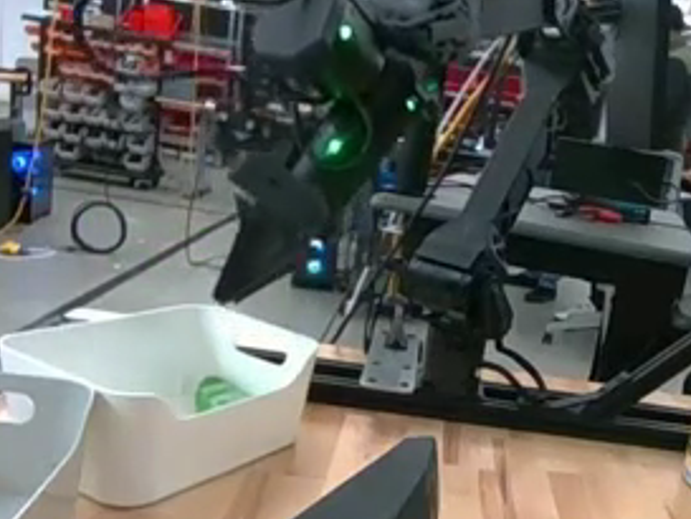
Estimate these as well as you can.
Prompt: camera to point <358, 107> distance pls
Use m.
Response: approximately 0.552 meters

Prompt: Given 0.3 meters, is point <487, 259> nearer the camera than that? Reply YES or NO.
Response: NO

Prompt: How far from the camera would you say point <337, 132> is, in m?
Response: approximately 0.553 meters

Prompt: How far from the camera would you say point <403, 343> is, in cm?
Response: approximately 69.9 centimeters

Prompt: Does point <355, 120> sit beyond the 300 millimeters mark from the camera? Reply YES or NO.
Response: YES

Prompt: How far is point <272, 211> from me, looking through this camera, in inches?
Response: approximately 22.2 inches

